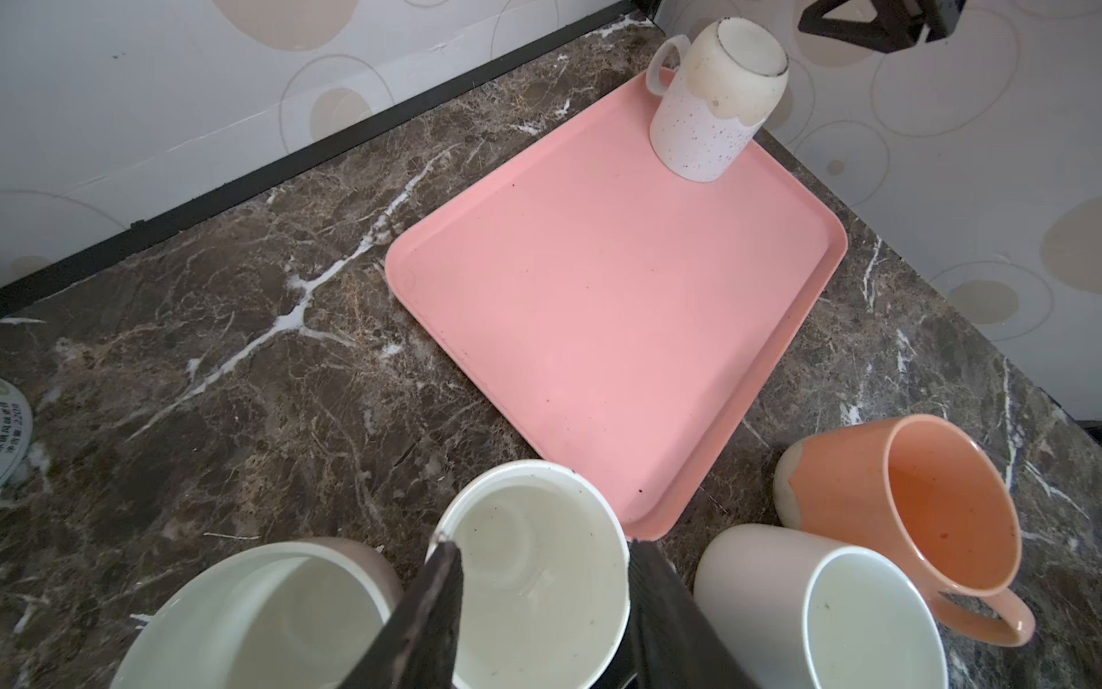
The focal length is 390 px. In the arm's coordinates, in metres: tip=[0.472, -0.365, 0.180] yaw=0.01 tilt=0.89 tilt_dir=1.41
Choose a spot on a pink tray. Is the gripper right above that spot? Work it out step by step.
Pink tray: at (614, 290)
Going straight down, the gripper lands at: (491, 542)
Offset right in the image ≈ 0.092 m
Offset up in the image ≈ 0.174 m
Image right, in the arm's axes = (cos(yaw), sin(yaw)) = (cos(0.01), sin(0.01)) = (1.000, 0.010)
Image up, in the arm's axes = (-sin(yaw), cos(yaw)) = (-0.010, 1.000)
Move = offset right × image right + offset up × image up = 0.092 × (1.000, 0.010) + 0.174 × (-0.010, 1.000) = (0.090, 0.175) m
Target = tip + move = (0.472, -0.365) + (0.090, 0.175) = (0.562, -0.190) m
Length of the move = √(0.090² + 0.175²) = 0.197 m
Lined up (within 0.02 m)? 0.197 ≥ 0.02, so no
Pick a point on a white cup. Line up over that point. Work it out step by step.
White cup: at (530, 522)
Going straight down, the gripper lands at: (491, 542)
Offset right in the image ≈ 0.022 m
Offset up in the image ≈ 0.010 m
Image right, in the arm's axes = (cos(yaw), sin(yaw)) = (cos(0.01), sin(0.01)) = (1.000, 0.010)
Image up, in the arm's axes = (-sin(yaw), cos(yaw)) = (-0.010, 1.000)
Move = offset right × image right + offset up × image up = 0.022 × (1.000, 0.010) + 0.010 × (-0.010, 1.000) = (0.022, 0.010) m
Target = tip + move = (0.472, -0.365) + (0.022, 0.010) = (0.494, -0.355) m
Length of the move = √(0.022² + 0.010²) = 0.024 m
Lined up already (within 0.02 m)? 0.024 ≥ 0.02, so no
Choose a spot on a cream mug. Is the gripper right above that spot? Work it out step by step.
Cream mug: at (721, 96)
Going straight down, the gripper lands at: (491, 542)
Offset right in the image ≈ 0.163 m
Offset up in the image ≈ 0.304 m
Image right, in the arm's axes = (cos(yaw), sin(yaw)) = (cos(0.01), sin(0.01)) = (1.000, 0.010)
Image up, in the arm's axes = (-sin(yaw), cos(yaw)) = (-0.010, 1.000)
Move = offset right × image right + offset up × image up = 0.163 × (1.000, 0.010) + 0.304 × (-0.010, 1.000) = (0.160, 0.306) m
Target = tip + move = (0.472, -0.365) + (0.160, 0.306) = (0.632, -0.059) m
Length of the move = √(0.160² + 0.306²) = 0.345 m
Lined up (within 0.02 m)? 0.345 ≥ 0.02, so no
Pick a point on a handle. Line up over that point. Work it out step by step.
Handle: at (675, 44)
Going straight down, the gripper lands at: (491, 542)
Offset right in the image ≈ 0.146 m
Offset up in the image ≈ 0.392 m
Image right, in the arm's axes = (cos(yaw), sin(yaw)) = (cos(0.01), sin(0.01)) = (1.000, 0.010)
Image up, in the arm's axes = (-sin(yaw), cos(yaw)) = (-0.010, 1.000)
Move = offset right × image right + offset up × image up = 0.146 × (1.000, 0.010) + 0.392 × (-0.010, 1.000) = (0.142, 0.393) m
Target = tip + move = (0.472, -0.365) + (0.142, 0.393) = (0.614, 0.028) m
Length of the move = √(0.142² + 0.393²) = 0.418 m
Lined up already (within 0.02 m)? 0.418 ≥ 0.02, so no
